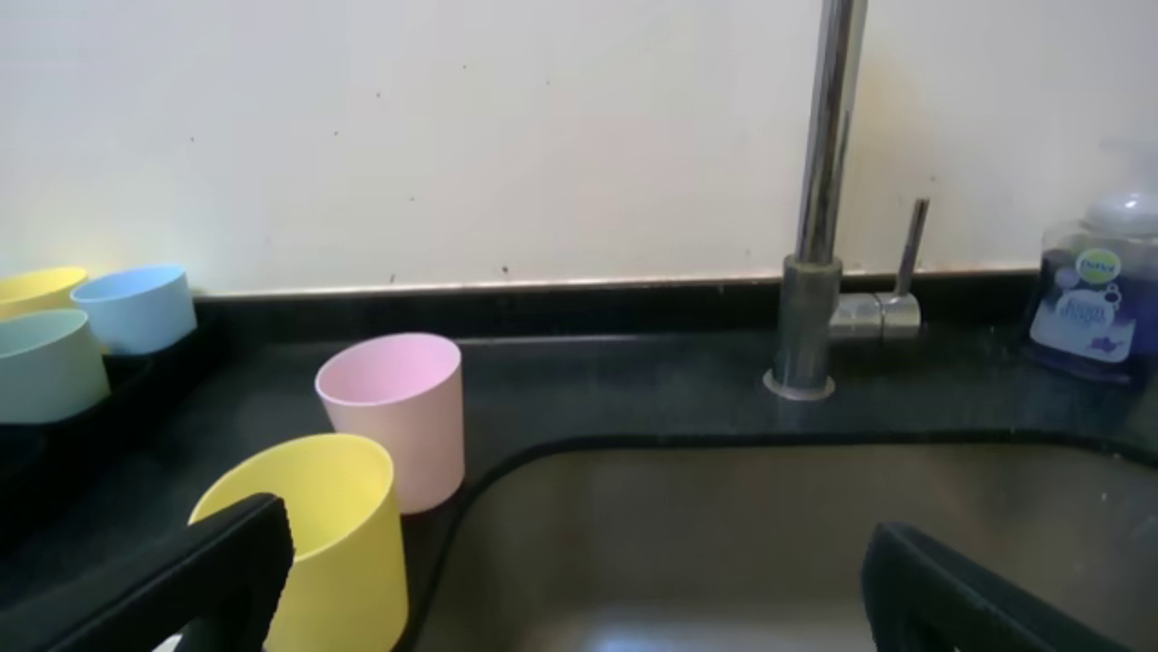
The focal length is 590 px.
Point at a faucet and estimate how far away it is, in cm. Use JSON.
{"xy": [824, 200], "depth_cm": 36.1}
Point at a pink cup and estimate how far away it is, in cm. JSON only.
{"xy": [393, 415], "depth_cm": 28.8}
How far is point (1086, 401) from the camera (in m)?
0.39
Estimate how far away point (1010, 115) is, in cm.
43.8
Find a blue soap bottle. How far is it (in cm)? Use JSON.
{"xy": [1101, 288], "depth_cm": 39.8}
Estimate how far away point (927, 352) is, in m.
0.46
